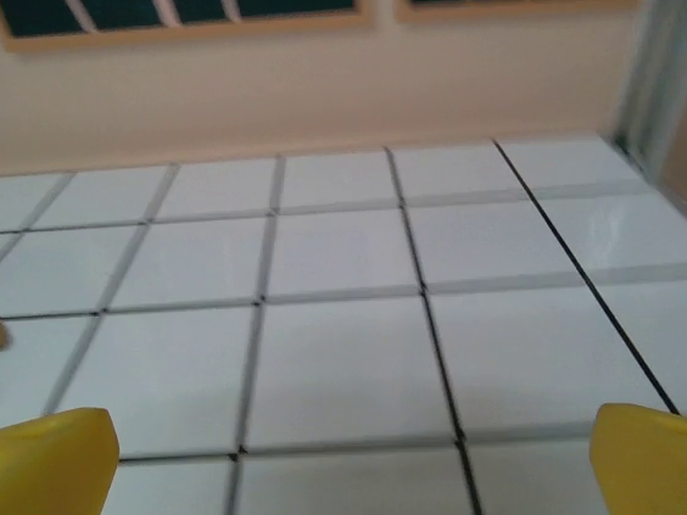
the surface at (518, 447) / the surface at (634, 214) distance: 8.5 inches
the surface at (113, 43) camera depth: 16.6 inches
lens-to-surface at (634, 214) distance: 13.4 inches
distance from camera to the surface at (247, 315): 11.2 inches
distance camera to the surface at (107, 432): 3.6 inches
distance from the surface at (247, 315) to the surface at (113, 43): 11.8 inches
nearer the camera, the surface at (605, 6) or the surface at (358, 313): The surface at (358, 313)
